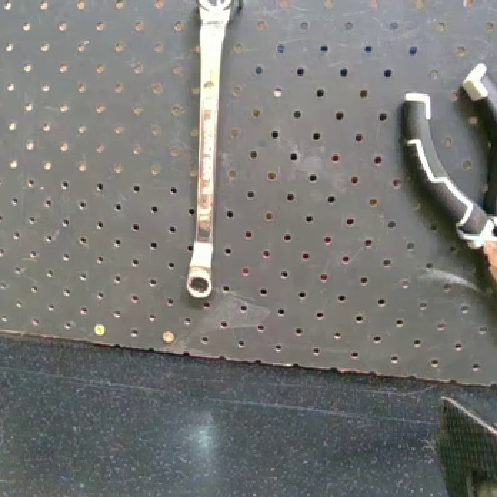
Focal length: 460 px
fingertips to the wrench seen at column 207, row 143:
0.225 m
